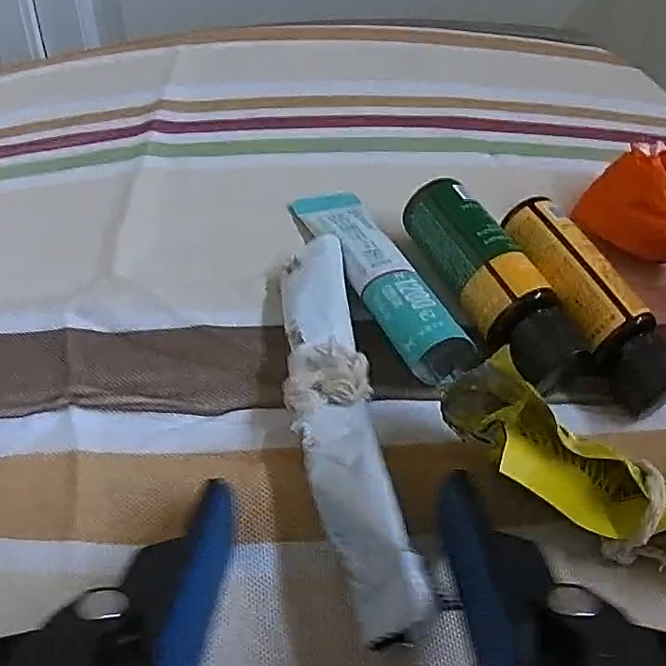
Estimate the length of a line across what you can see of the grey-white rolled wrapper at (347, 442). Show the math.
True size ≈ 1.6 cm
Opposite edges: (303, 454), (377, 434)
Size in pixels = √((377 − 303)² + (454 − 434)²) = 77 px
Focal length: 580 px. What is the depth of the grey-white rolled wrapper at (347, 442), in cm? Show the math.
Depth = focal length × true size / size in pixels = 580 × 1.6 / 77 = 12.1 cm
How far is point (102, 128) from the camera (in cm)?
23.1
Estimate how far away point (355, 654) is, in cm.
10.5
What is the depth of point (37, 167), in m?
0.212
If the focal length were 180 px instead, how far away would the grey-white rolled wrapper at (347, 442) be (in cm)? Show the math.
Depth = focal length × true size / size in pixels = 180 × 1.6 / 77 = 3.7 cm
